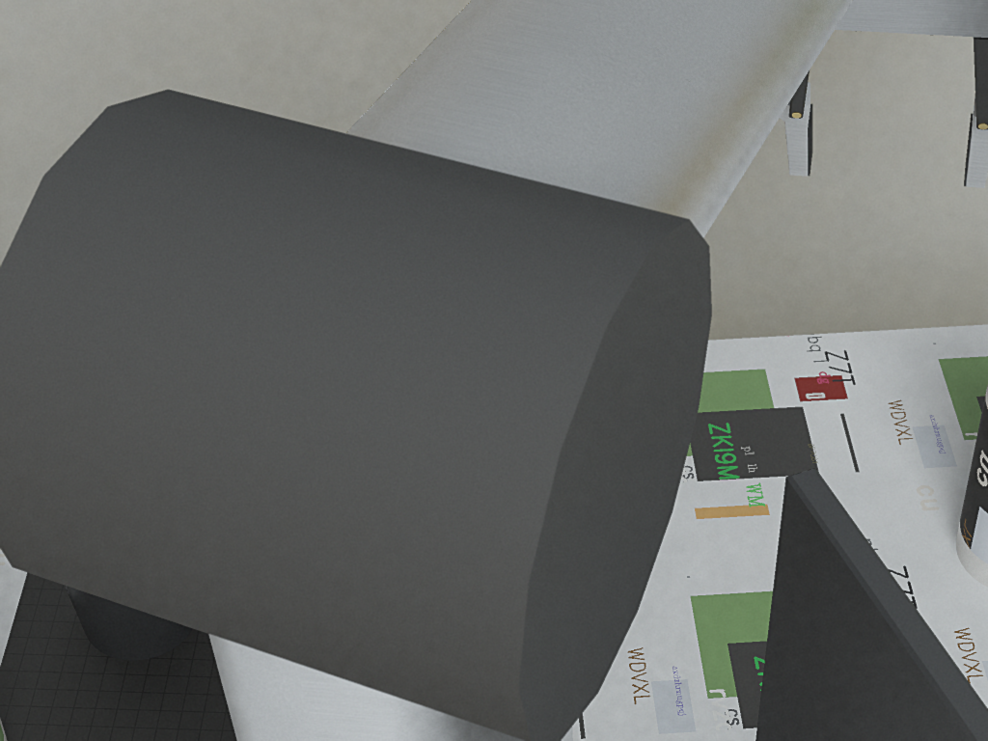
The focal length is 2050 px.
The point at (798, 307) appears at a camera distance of 60.5 inches.
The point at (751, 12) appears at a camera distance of 20.6 inches.
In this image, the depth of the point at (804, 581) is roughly 19.6 inches.
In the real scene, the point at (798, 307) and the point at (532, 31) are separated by 42.6 inches, point to point.
